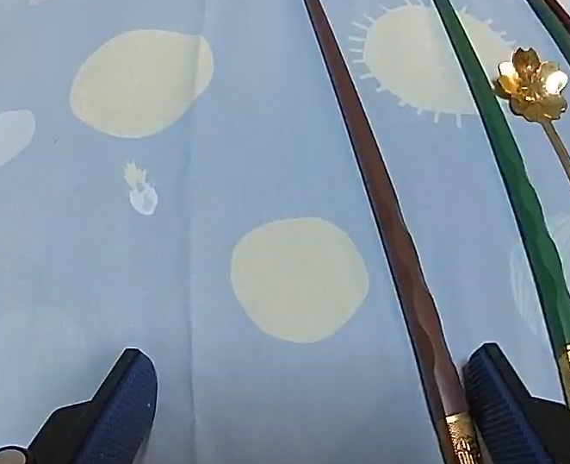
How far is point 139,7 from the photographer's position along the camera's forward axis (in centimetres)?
19.5

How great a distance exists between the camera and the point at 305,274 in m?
0.133

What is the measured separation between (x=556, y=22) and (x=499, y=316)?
14.0 centimetres

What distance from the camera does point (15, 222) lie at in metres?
0.142

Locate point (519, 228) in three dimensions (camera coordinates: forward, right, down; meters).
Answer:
(0.139, 0.066, 0.000)

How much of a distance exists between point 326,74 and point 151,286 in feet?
0.299

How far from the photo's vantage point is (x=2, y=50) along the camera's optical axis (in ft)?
0.608

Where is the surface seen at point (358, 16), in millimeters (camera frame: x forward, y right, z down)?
(190, 28, -82)

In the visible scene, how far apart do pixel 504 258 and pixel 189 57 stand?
0.123 metres

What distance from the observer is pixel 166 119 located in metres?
0.162

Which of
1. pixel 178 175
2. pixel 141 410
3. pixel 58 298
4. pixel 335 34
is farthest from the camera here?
pixel 335 34

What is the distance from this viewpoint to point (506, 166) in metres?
0.151

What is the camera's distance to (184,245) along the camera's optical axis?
138 millimetres

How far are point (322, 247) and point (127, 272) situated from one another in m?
0.051

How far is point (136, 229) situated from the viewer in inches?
5.54

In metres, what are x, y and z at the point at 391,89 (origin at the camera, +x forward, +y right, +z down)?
(0.169, 0.035, -0.047)

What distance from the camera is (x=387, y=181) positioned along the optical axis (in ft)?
0.487

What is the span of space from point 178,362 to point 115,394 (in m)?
0.029

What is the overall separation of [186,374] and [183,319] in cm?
1.4

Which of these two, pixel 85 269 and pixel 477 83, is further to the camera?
pixel 477 83

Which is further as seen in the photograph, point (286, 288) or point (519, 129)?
point (519, 129)

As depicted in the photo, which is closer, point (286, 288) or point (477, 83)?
point (286, 288)

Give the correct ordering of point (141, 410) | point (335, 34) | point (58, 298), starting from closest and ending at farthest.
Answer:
1. point (141, 410)
2. point (58, 298)
3. point (335, 34)
